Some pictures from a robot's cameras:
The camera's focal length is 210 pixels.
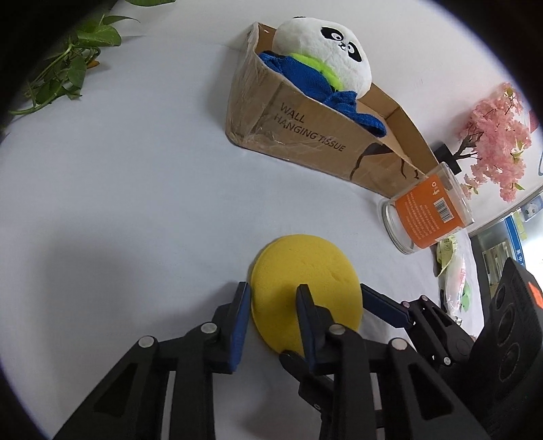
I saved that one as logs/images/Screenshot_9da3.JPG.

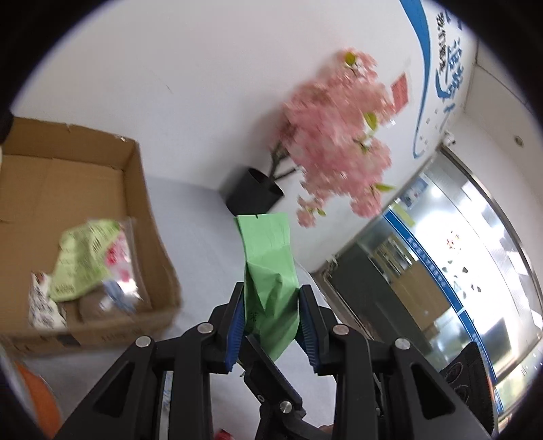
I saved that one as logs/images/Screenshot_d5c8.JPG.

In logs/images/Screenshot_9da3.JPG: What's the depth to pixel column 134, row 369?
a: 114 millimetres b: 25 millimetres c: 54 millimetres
c: 54 millimetres
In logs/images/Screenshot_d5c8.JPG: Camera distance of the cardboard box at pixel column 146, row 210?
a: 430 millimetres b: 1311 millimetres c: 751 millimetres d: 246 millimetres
d: 246 millimetres
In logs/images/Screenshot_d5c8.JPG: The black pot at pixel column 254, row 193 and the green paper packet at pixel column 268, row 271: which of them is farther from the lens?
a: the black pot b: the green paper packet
a: the black pot
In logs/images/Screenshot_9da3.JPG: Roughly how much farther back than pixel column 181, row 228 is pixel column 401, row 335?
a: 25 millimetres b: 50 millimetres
b: 50 millimetres
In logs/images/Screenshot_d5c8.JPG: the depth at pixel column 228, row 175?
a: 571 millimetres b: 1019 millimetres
a: 571 millimetres
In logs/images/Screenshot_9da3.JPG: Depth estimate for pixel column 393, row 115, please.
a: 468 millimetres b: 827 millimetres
a: 468 millimetres
